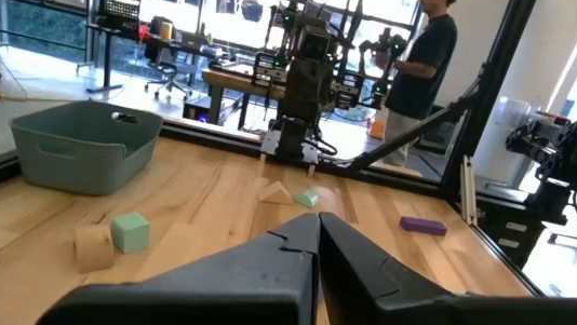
Q: What's the z-distance of pixel (276,257) from the camera? Measure in m.
A: 0.070 meters
Q: Estimate the real-world distance between pixel (348,235) and pixel (514,193). Measure in m.
A: 0.938 meters
Q: From this vantage point, how far off is pixel (348,235)? Measure in m.
A: 0.085 meters
Q: Q: distance between pixel (215,156) and pixel (188,9)? Measure in m.
A: 3.909 meters
